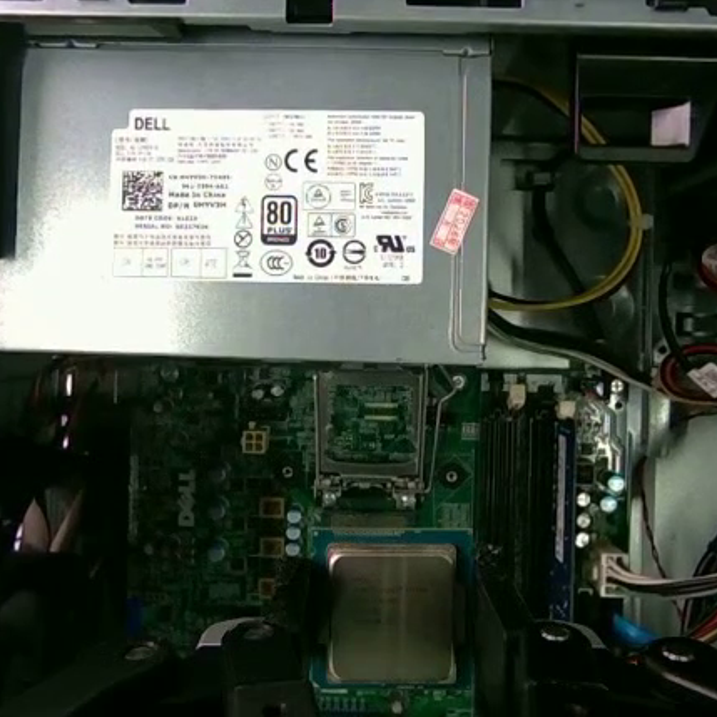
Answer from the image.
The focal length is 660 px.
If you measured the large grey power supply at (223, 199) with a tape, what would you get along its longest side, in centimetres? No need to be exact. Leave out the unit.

12

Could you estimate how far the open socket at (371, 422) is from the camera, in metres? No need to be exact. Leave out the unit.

0.30

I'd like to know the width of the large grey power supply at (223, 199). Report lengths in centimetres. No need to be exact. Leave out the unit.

8

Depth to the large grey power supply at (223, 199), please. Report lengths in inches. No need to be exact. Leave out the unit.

6

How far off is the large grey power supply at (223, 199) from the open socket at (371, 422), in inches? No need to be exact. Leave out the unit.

6

